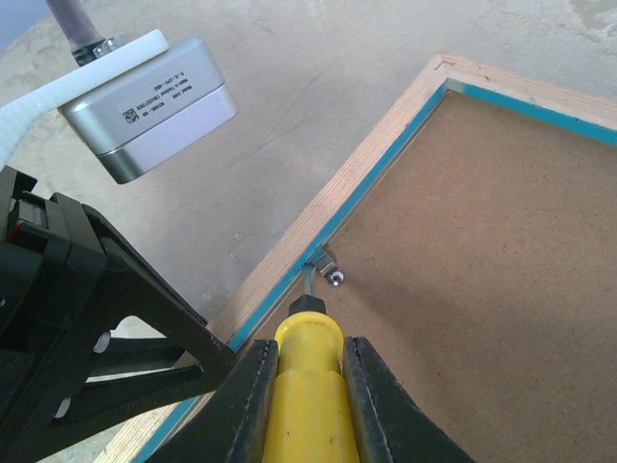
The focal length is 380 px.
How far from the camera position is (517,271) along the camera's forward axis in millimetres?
148

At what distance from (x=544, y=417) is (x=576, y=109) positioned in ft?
0.427

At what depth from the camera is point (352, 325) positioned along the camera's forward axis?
156mm

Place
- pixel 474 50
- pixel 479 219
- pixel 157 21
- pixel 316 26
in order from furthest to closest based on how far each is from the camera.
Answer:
pixel 157 21, pixel 316 26, pixel 474 50, pixel 479 219

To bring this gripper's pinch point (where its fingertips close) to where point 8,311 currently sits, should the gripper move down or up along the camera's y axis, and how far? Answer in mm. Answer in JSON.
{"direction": "up", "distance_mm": 17}

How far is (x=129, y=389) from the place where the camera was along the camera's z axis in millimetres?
126

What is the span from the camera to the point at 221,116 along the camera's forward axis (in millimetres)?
111

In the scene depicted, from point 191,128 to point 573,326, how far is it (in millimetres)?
147

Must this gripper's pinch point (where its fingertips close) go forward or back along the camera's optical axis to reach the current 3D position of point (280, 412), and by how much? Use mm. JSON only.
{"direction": "back", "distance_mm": 23}

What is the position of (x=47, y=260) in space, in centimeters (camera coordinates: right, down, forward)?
(-6.0, 0.7, 8.6)

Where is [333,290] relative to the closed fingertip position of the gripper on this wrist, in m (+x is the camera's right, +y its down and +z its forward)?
(0.010, -0.006, 0.070)

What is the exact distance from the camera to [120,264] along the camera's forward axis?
0.339 feet

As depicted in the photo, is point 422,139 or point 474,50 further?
point 474,50

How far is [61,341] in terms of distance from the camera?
0.308 ft

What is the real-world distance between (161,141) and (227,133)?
0.471 ft

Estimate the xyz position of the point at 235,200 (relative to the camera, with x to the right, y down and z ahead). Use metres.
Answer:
(-0.042, -0.017, 0.216)

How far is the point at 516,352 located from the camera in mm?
136

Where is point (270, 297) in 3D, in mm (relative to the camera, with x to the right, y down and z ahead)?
(-17, 31, 172)

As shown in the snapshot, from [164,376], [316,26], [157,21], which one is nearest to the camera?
[164,376]

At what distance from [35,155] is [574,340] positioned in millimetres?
364

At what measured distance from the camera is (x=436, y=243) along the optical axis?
162 mm

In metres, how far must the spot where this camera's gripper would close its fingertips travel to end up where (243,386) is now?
0.032

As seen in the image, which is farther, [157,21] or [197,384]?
[157,21]

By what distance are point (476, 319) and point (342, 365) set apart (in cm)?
8.1

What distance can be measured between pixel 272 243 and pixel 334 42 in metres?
0.148

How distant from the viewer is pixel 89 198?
25.4 centimetres
